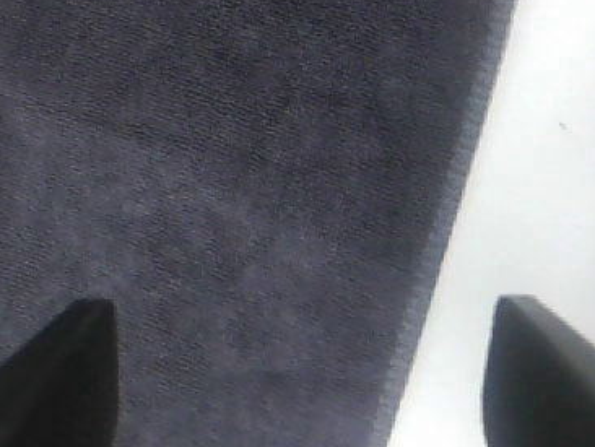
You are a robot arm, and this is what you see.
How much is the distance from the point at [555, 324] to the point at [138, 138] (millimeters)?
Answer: 149 millimeters
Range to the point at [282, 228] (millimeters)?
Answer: 225 millimeters
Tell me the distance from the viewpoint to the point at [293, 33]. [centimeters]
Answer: 21.8 centimeters
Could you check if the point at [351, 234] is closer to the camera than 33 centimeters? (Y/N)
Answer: Y
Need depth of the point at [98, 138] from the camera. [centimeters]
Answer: 23.2 centimeters
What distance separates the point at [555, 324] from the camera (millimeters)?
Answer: 110 millimeters
